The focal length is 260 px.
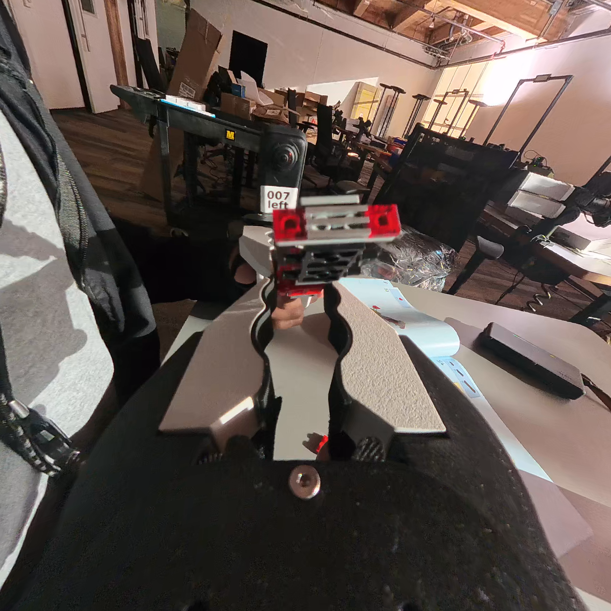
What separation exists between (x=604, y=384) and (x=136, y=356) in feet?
2.208

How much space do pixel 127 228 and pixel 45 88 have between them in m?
4.928

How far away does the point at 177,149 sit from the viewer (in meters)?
2.064

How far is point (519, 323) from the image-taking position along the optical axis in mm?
486

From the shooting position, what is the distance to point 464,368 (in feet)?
1.123

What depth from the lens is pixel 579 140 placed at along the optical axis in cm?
353.2

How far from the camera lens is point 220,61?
4.245 m

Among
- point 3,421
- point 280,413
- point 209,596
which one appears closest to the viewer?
point 209,596

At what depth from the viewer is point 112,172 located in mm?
2543

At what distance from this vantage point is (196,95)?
193.2cm

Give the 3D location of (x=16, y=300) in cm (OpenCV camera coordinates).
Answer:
(-17.4, -0.3, 15.4)

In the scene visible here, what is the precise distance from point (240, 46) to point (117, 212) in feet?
8.535

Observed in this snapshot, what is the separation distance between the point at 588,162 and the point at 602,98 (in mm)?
861

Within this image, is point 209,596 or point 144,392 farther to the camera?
point 144,392

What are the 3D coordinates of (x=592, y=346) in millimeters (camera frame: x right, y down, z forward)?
(547, 78, 488)

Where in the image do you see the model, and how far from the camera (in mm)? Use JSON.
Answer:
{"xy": [333, 261], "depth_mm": 101}

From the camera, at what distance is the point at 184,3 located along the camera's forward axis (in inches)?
195.93

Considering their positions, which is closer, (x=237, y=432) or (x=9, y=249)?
(x=237, y=432)

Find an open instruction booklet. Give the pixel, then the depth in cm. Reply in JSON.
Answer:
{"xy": [413, 327], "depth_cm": 34.2}
